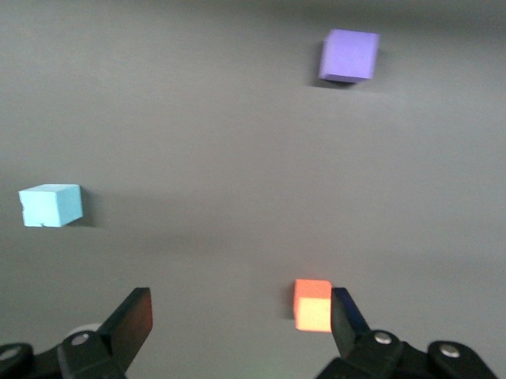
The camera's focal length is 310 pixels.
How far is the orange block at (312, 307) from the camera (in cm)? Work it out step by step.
True span ~ 8.7 cm
Endpoints: (312, 279), (312, 331)
Span in the image = 331 - 279 = 52 px
Depth = focal length * true span / span in the image = 310 * 8.7 / 52 = 51.9 cm
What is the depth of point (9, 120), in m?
0.522
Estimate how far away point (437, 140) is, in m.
0.508
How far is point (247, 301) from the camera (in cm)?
58.4
